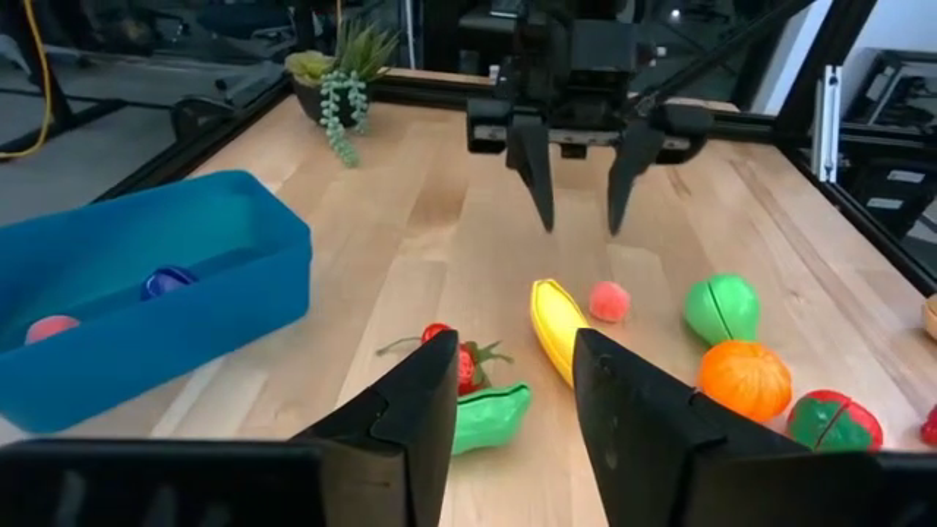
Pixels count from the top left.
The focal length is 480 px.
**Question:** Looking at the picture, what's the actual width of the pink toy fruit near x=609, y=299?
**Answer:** Approximately 2.9 centimetres

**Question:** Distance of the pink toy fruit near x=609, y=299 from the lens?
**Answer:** Approximately 34.7 centimetres

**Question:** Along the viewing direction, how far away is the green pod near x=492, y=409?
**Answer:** Approximately 25.2 centimetres

